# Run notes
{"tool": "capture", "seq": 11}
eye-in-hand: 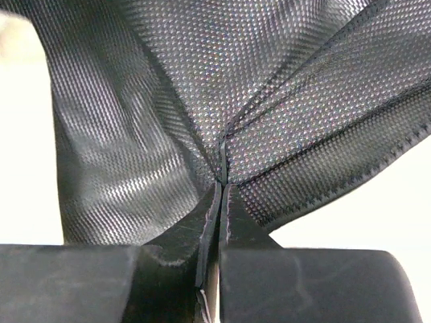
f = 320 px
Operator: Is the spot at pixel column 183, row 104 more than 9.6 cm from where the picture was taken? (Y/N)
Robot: Y.
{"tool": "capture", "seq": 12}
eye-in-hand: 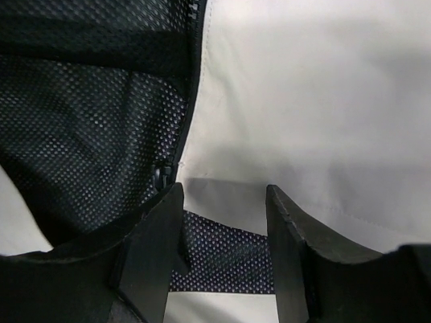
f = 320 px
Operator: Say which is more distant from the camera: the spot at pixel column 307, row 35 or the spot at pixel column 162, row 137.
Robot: The spot at pixel column 162, row 137.
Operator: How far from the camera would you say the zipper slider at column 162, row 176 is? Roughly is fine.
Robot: 16 cm.
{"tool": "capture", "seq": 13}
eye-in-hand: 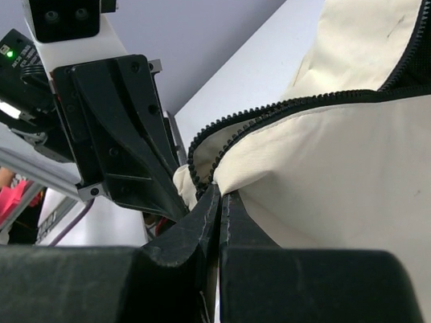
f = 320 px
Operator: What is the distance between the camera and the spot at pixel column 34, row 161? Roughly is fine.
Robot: 71 cm.
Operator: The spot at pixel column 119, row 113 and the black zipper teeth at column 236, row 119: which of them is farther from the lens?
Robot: The spot at pixel column 119, row 113.
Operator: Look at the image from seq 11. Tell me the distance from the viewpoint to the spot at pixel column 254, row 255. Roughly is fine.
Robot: 3 cm.
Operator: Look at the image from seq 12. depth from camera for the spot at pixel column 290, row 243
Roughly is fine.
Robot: 8 cm.
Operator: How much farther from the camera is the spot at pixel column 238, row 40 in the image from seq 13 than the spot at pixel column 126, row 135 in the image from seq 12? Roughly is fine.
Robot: 58 cm.
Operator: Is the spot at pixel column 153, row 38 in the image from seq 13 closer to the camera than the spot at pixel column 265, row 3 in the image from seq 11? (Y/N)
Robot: N.
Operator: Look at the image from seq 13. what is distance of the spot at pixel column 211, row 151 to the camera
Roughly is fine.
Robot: 16 cm.
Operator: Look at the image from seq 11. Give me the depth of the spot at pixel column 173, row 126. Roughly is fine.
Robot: 18 cm.
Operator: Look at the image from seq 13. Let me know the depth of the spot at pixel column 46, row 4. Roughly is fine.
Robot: 18 cm.
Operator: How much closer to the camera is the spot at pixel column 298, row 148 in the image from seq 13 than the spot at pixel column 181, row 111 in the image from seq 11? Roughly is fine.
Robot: 5 cm.
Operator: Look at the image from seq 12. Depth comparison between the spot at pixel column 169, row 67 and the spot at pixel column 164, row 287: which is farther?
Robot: The spot at pixel column 169, row 67.
